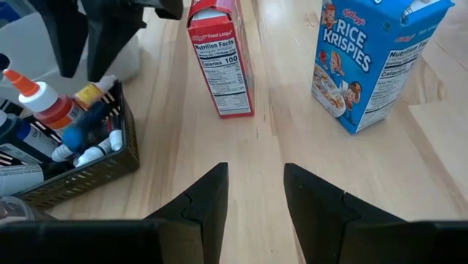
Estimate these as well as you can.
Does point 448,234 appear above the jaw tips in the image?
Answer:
No.
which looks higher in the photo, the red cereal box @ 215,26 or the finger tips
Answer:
The red cereal box @ 215,26.
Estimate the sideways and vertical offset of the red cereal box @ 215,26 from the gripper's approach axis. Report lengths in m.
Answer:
0.03 m to the left and 0.07 m up.
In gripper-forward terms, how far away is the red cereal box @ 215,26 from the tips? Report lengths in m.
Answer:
Roughly 0.11 m.
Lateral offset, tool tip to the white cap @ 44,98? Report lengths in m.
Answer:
0.19 m to the left.
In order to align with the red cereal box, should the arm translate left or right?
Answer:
Left.
